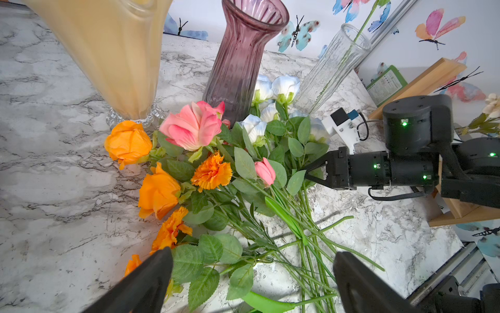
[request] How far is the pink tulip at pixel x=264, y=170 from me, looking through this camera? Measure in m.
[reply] Roughly 0.269 m.
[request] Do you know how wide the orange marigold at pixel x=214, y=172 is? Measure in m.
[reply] Maybe 0.052 m.
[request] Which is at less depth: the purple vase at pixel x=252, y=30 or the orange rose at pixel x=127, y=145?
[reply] The purple vase.
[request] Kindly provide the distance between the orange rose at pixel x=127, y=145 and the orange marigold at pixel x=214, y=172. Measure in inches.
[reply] approx 5.4 in
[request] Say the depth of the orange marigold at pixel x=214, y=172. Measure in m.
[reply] It's about 0.253 m away.
